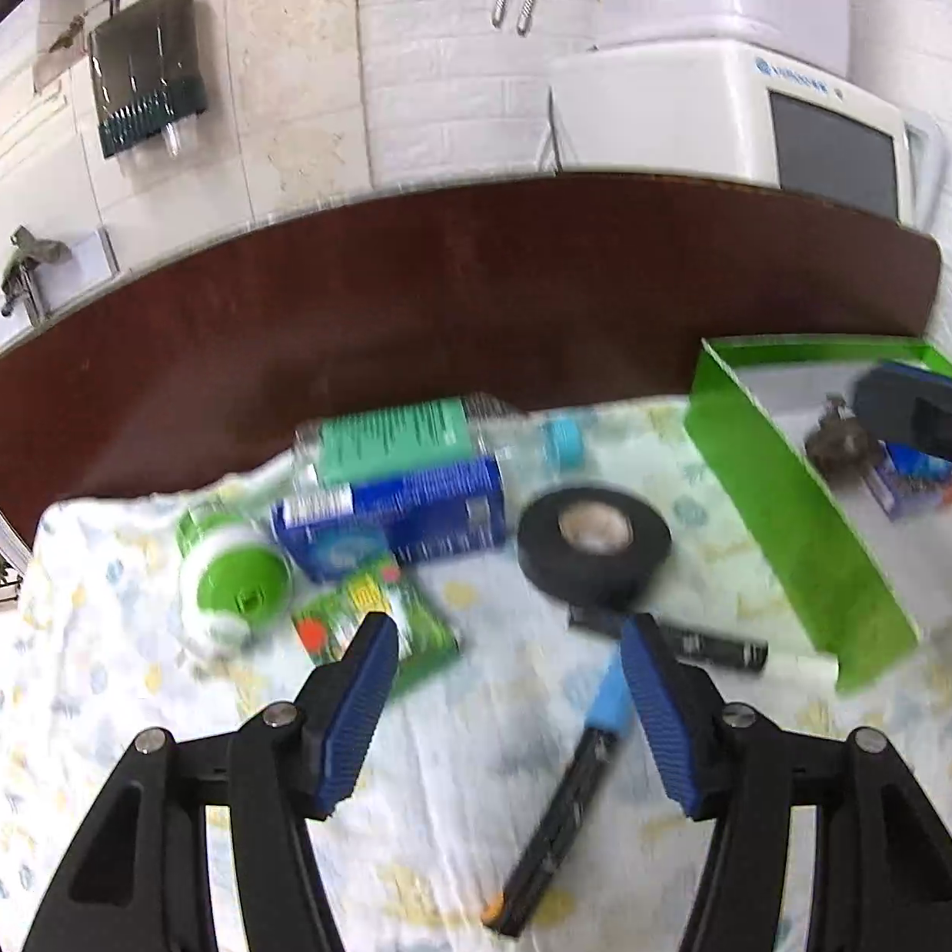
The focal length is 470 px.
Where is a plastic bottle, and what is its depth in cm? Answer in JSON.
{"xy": [437, 435], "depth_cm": 22.4}
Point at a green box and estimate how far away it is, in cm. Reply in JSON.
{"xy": [807, 539], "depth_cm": 19.6}
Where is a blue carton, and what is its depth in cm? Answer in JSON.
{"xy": [399, 512], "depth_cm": 20.3}
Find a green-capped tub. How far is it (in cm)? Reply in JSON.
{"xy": [234, 589], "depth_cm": 18.5}
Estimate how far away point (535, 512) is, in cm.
23.3
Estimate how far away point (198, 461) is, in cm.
25.2
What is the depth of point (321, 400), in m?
0.247
